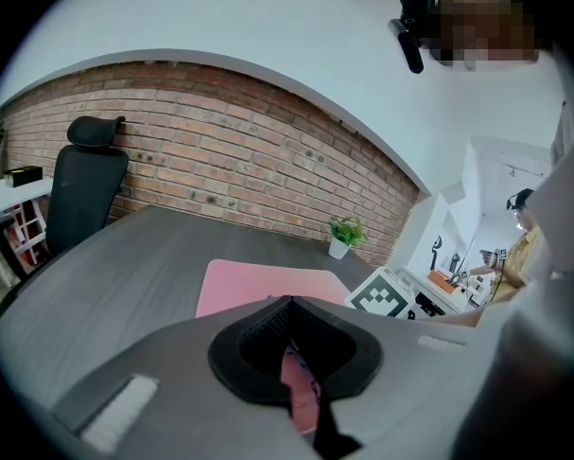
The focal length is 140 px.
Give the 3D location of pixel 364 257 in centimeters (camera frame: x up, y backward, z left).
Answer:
(-23.2, -108.0, -64.0)

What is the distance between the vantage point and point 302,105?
1.832 ft

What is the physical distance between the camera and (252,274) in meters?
0.389

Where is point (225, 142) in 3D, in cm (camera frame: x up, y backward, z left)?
(38.9, -54.8, 27.4)

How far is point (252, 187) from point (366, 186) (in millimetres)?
704

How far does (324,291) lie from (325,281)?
0.200ft

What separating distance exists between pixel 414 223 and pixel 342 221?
912mm

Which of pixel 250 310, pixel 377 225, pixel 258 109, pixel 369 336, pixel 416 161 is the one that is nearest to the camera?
pixel 369 336

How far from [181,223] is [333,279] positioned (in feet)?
2.053

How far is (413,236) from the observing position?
1.026 meters

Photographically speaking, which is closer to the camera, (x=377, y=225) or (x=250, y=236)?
(x=250, y=236)

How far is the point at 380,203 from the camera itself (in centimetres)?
91.9

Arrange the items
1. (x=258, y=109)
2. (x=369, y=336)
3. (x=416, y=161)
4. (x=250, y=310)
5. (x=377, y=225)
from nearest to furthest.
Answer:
1. (x=369, y=336)
2. (x=250, y=310)
3. (x=258, y=109)
4. (x=416, y=161)
5. (x=377, y=225)

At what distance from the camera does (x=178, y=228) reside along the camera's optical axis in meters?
0.454

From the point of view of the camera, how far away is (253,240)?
1.936ft

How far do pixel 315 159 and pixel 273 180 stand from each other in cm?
24.4

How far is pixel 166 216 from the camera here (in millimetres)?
496

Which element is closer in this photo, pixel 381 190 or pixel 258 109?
pixel 258 109

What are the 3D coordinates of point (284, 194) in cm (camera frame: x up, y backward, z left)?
(18.1, -71.0, 1.5)

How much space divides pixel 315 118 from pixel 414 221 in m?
1.213

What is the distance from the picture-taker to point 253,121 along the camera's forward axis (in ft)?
1.782

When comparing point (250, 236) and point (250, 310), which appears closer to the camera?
point (250, 310)

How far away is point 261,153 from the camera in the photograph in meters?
0.609
